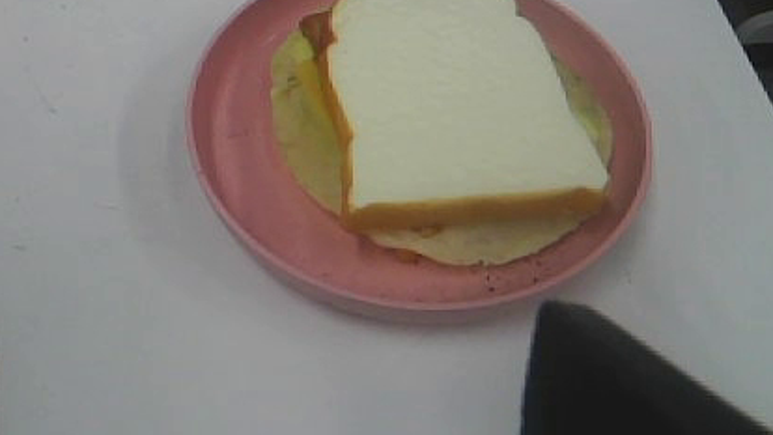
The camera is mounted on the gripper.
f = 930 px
Compute the lateral displacement of the pink plate at (241, 176) from the center of the fingertips.
Answer: left: 1 millimeter
How far past the fingertips, in the pointing direction, is the pink plate at (241, 176)?
Answer: 297 millimeters
